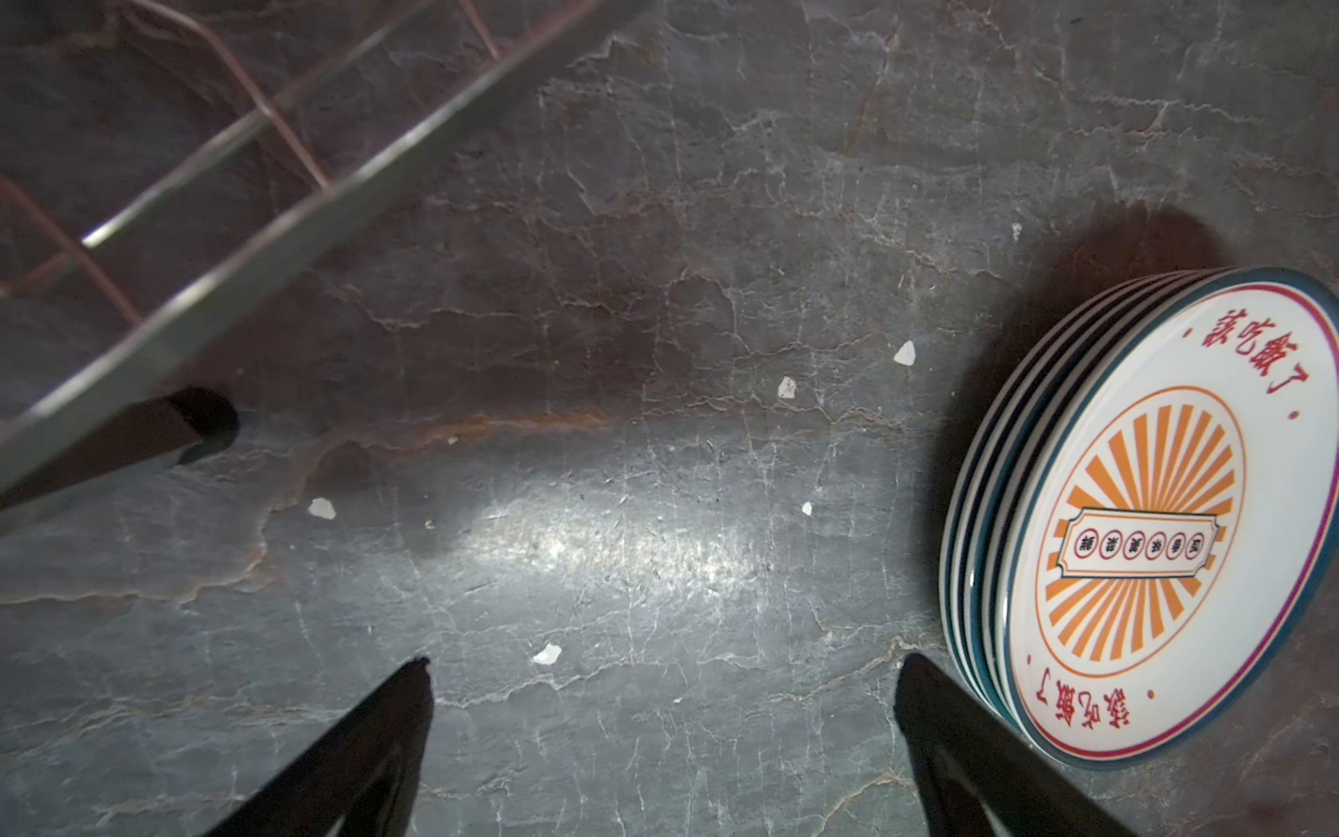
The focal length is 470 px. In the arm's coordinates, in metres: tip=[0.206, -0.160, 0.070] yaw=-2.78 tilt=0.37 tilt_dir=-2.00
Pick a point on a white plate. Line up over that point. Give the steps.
White plate: at (1183, 635)
Where the gripper would land: (607, 541)
Offset right in the image ~ 0.241 m
Offset up in the image ~ -0.059 m
Image right, in the arm's axes = (cos(yaw), sin(yaw)) = (cos(-2.78), sin(-2.78)) = (-0.935, -0.354)
Image up, in the arm's axes = (-sin(yaw), cos(yaw)) = (0.354, -0.935)
Move = offset right * image right + offset up * image up = 0.241 * (-0.935, -0.354) + (-0.059) * (0.354, -0.935) = (-0.246, -0.030) m
Goal = tip + move = (0.206, -0.160) + (-0.246, -0.030) = (-0.040, -0.190) m
Length of the move = sqrt((-0.246)**2 + (-0.030)**2) = 0.248 m
Already lined up (within 0.02 m)? 0.248 >= 0.02, so no
